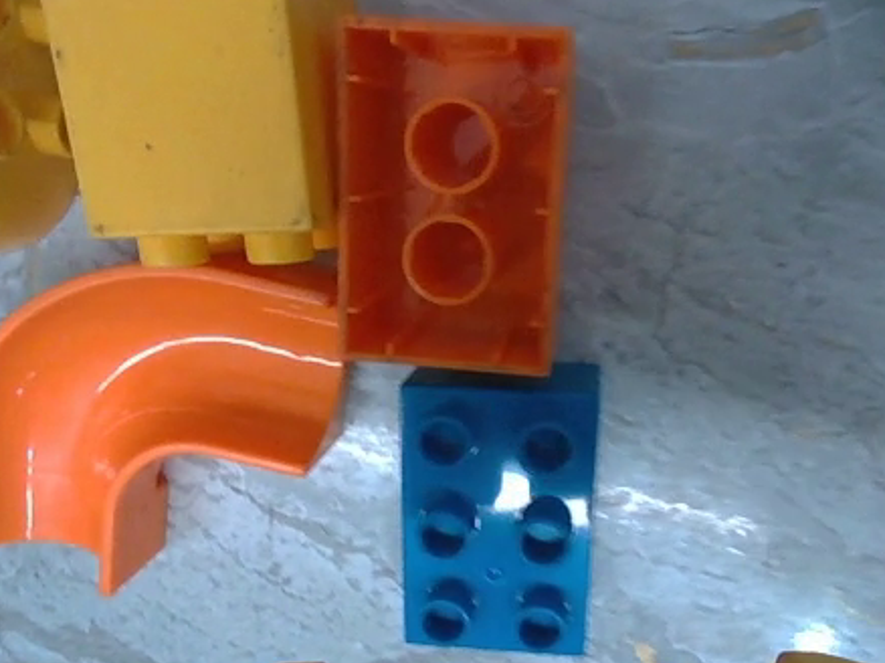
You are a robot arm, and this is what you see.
1. I'm about to grab the overturned orange brick at pixel (453, 197). How wide is it in metres? Roughly is fine.
0.03 m
2. How long is the overturned orange brick at pixel (453, 197) at its longest point in metres? Roughly is fine.
0.05 m
3. What's the 3D distance the blue six-stud brick at pixel (500, 508) to the overturned orange brick at pixel (453, 197) in metres? Roughly is fine.
0.05 m
4. Report the depth value at the overturned orange brick at pixel (453, 197). Use metres. Roughly is fine.
0.11 m
5. Give me the depth of the blue six-stud brick at pixel (500, 508). Use metres. Roughly is fine.
0.13 m
